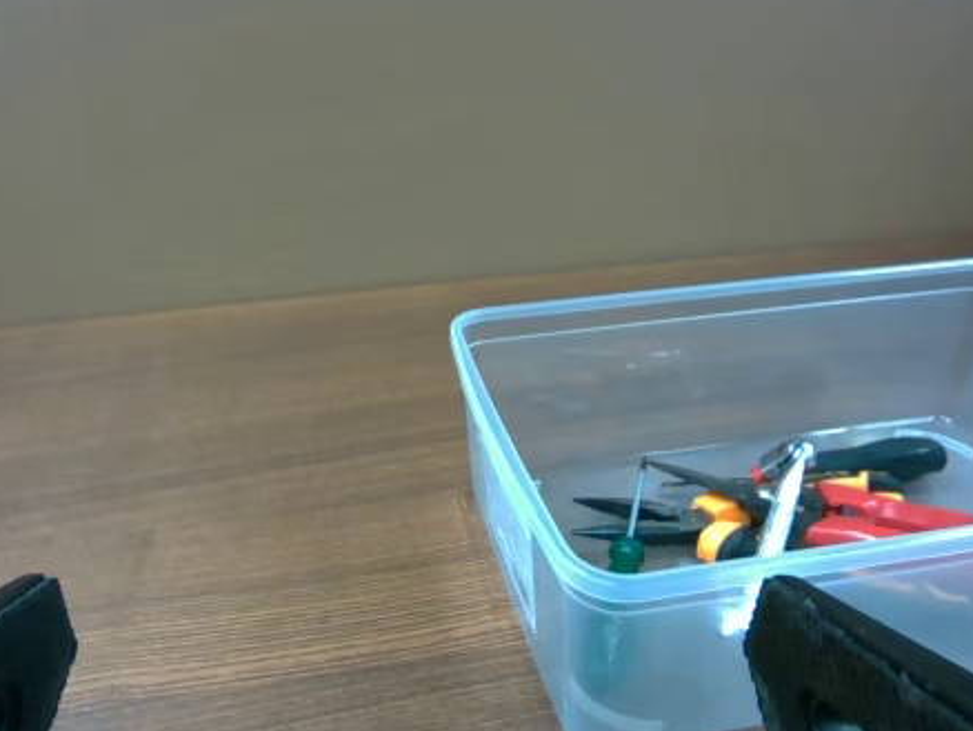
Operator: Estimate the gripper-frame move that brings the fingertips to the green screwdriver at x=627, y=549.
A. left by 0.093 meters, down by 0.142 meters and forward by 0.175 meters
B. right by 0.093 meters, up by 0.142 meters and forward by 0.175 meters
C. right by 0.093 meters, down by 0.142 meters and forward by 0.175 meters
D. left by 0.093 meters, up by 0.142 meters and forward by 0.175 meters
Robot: C.
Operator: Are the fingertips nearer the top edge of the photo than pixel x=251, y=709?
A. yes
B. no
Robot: A.
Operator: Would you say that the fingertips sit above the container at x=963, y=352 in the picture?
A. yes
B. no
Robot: B.
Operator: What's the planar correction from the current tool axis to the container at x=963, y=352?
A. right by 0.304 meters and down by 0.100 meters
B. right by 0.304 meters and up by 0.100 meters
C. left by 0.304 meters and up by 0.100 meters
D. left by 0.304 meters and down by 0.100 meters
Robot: A.
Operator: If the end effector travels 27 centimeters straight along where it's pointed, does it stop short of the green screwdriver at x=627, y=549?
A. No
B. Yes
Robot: A.
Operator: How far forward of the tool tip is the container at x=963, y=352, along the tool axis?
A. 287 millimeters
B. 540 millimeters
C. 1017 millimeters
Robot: A.
